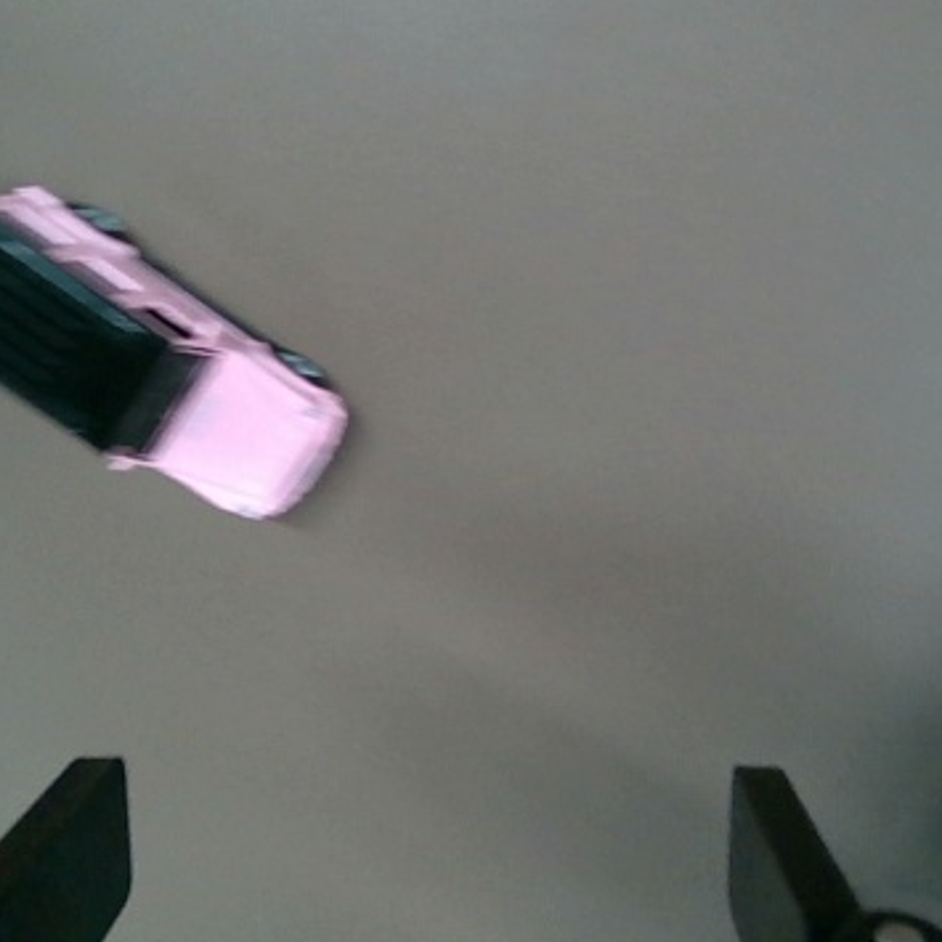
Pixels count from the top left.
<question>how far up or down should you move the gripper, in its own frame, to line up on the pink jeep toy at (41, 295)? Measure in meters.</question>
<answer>Up by 0.078 meters.</answer>
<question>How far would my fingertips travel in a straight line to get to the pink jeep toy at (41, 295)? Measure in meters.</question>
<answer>~0.191 meters.</answer>
